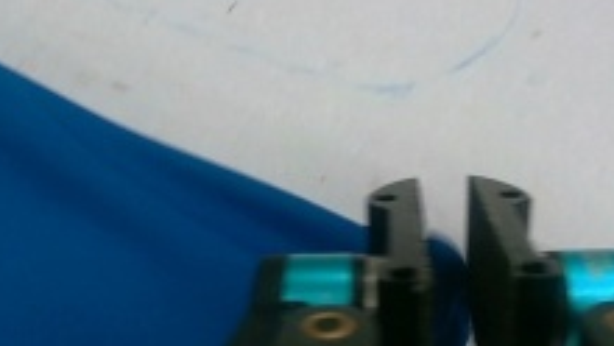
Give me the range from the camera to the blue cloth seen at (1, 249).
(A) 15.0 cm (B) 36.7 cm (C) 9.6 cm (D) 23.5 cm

(A)

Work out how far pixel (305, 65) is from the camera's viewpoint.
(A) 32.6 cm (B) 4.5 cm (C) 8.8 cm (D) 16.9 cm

(D)

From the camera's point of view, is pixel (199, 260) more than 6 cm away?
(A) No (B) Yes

(B)

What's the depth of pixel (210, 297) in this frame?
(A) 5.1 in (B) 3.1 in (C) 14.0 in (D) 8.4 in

(A)

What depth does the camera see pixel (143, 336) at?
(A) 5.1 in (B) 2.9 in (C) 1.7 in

(A)

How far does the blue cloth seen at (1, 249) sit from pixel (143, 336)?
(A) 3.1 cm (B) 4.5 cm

(B)

